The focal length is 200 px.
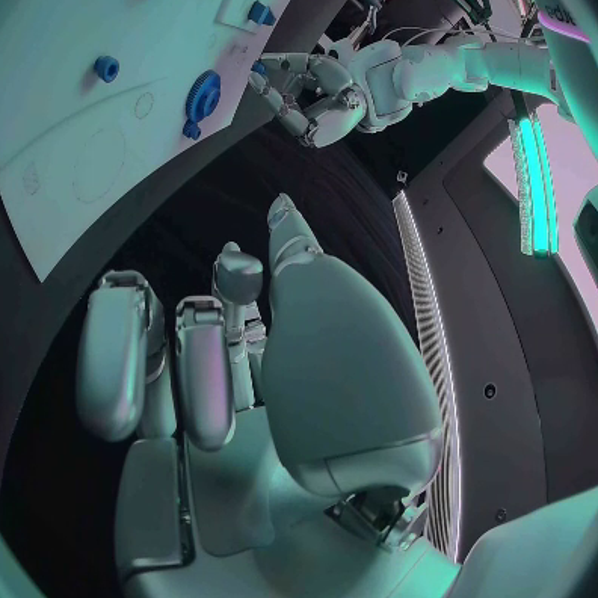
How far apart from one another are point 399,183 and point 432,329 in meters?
2.074

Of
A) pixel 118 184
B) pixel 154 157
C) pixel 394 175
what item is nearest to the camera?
pixel 118 184

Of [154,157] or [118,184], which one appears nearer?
[118,184]

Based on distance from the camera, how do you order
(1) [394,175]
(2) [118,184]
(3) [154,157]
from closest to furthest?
(2) [118,184]
(3) [154,157]
(1) [394,175]

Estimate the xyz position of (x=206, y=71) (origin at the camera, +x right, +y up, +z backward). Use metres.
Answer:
(-0.111, 0.223, -0.169)

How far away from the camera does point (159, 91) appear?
128 millimetres

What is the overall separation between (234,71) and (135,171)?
0.652 feet

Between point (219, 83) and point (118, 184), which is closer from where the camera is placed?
point (118, 184)

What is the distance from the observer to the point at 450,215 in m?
2.054

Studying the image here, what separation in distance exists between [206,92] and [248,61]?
0.400 ft

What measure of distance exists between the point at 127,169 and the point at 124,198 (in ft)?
0.205

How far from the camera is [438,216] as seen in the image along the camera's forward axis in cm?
219.5

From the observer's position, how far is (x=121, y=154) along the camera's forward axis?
0.439ft

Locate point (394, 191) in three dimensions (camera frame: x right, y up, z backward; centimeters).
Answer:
(160.6, 140.8, -297.1)

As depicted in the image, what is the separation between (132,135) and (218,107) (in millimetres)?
186

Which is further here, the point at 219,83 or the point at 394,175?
the point at 394,175

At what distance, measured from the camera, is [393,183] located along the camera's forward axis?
2883 millimetres

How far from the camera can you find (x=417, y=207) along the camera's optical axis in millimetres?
2520

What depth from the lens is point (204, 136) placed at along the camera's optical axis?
28.6 cm

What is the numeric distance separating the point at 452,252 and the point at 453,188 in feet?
2.876

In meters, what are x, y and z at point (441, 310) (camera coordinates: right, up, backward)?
(1.462, -0.109, -1.798)

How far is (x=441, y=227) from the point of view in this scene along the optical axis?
211.8 cm

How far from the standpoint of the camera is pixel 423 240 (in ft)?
7.449
